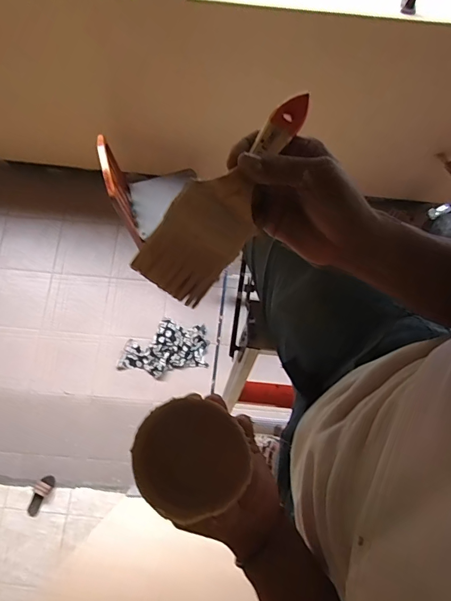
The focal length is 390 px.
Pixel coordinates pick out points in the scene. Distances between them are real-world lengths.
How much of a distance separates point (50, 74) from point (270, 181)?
2240 millimetres

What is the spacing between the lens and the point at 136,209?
2.197m

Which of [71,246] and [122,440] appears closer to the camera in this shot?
[122,440]

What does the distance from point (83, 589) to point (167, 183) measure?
1936 mm

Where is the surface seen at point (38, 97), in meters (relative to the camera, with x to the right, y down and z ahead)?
(-1.043, -1.132, 2.195)

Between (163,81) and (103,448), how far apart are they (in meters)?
2.049

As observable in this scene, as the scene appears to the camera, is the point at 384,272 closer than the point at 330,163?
No

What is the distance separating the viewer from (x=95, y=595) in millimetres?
1018

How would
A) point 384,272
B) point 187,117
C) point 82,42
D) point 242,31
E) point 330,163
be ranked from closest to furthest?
point 330,163
point 384,272
point 242,31
point 82,42
point 187,117

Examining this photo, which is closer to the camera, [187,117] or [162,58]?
[162,58]

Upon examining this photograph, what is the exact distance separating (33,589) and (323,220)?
8.794 feet

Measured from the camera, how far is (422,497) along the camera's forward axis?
9.79 inches

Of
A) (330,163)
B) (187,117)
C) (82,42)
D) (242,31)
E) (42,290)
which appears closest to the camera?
(330,163)

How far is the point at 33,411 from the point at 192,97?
2010mm

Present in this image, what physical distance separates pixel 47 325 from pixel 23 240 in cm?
58.4

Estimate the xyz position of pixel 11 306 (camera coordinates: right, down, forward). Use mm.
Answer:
(-1375, 39, 2528)

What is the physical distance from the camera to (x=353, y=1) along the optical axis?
144.1 cm

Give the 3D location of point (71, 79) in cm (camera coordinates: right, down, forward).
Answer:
(-80.0, -114.8, 204.5)

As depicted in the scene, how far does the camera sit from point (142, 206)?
2205 millimetres

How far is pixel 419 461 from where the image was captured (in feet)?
0.864

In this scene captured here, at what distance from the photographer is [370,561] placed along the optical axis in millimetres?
268

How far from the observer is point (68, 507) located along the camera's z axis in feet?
7.442

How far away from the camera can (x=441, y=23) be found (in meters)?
1.490
